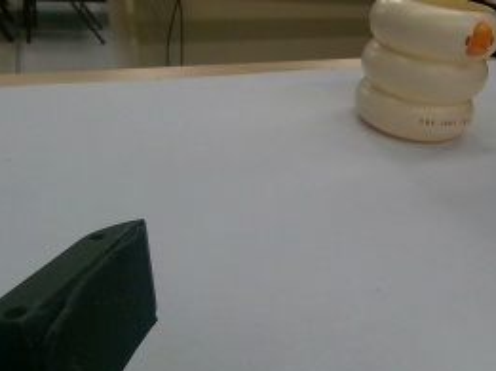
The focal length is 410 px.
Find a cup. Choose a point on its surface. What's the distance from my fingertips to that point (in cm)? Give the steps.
Where the fingertips would meet: pixel (344, 235), depth ≈ 11.2 cm
Cup: pixel (426, 80), depth ≈ 30.8 cm
Forward = object depth - fingertip depth = 30.8 - 11.2 = 19.6 cm
Right of the fingertips ≈ 7.9 cm
Down from the fingertips ≈ -11.3 cm
Straight-line distance = √(forward² + right² + down²) = √(19.6² + 7.9² + (-11.3)²) = 24.0 cm
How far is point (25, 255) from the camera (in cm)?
19.0
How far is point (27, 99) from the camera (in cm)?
32.1
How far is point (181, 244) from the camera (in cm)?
21.0
